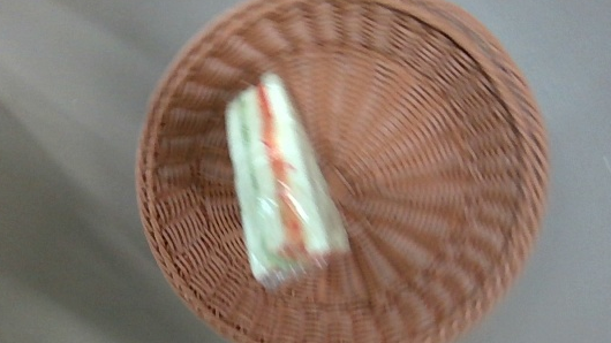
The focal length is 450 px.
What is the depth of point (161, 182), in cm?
35.4
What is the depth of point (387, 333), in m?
0.37
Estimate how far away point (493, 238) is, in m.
0.33
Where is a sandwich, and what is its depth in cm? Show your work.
Location: (284, 183)
Opposite edges: (236, 194), (316, 161)
Span in pixels = sqrt((316 - 236)^2 + (194 - 161)^2) = 87 px
Actual span: about 6.0 cm
Depth = focal length * actual span / span in pixels = 450 * 6.0 / 87 = 31.0 cm
